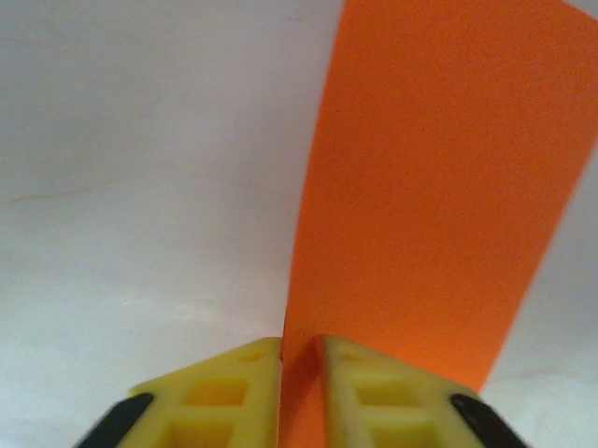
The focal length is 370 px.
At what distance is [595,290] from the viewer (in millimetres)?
131

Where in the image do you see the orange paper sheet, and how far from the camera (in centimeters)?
(439, 187), 12.0 centimeters

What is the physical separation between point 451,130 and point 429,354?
8.0cm

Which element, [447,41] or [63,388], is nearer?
[447,41]

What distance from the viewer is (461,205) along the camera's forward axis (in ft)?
0.399

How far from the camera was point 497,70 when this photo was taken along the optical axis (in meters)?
0.111

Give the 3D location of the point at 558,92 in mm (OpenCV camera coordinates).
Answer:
(81, -41, 113)

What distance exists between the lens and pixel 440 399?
6.2 centimetres

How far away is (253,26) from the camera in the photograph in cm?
10.8

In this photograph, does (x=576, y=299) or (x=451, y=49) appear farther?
(x=576, y=299)

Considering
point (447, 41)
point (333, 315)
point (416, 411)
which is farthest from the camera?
point (333, 315)

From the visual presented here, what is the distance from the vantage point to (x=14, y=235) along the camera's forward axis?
0.122m

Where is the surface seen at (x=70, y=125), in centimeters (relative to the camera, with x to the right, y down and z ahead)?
(-7.1, -3.1, 11.4)

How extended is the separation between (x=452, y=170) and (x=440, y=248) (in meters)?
0.027

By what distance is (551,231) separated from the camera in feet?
0.412

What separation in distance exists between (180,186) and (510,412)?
0.151m

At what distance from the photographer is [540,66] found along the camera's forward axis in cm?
11.1

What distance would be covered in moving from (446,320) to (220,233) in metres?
0.086
